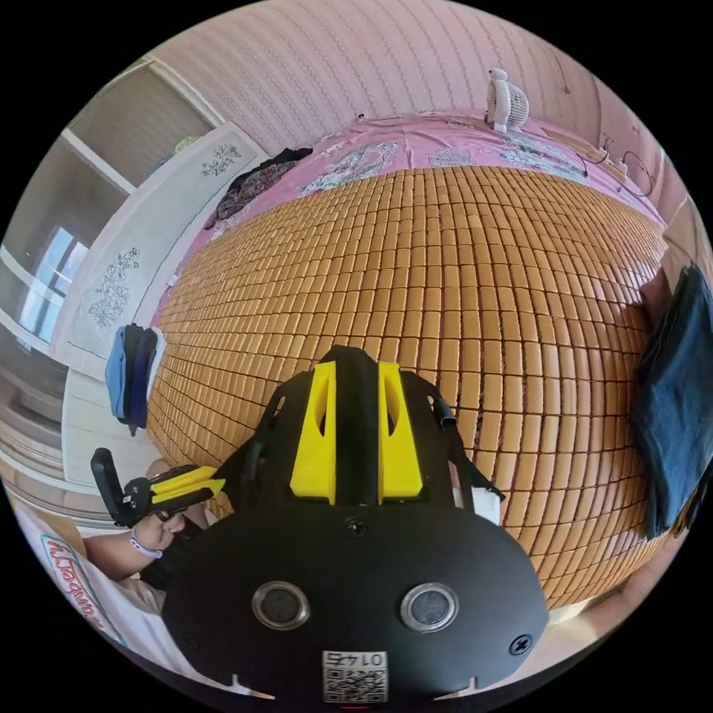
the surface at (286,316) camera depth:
0.304 meters
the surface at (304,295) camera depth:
0.305 meters
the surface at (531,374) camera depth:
0.158 meters
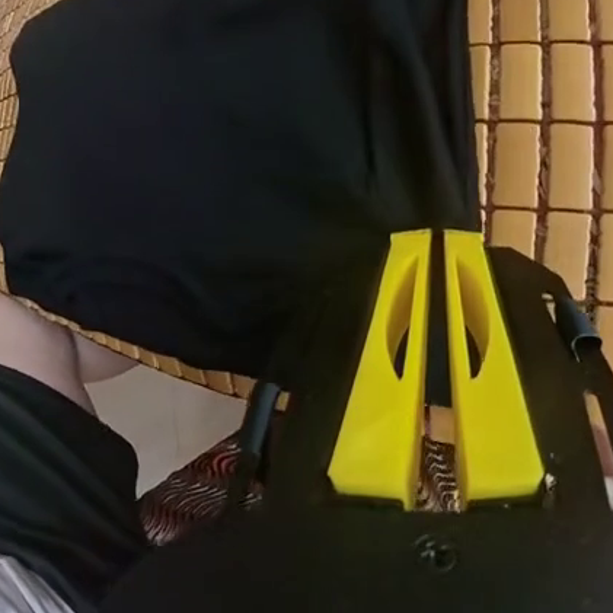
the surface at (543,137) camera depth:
0.129 meters
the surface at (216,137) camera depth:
0.196 meters
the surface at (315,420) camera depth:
0.074 meters
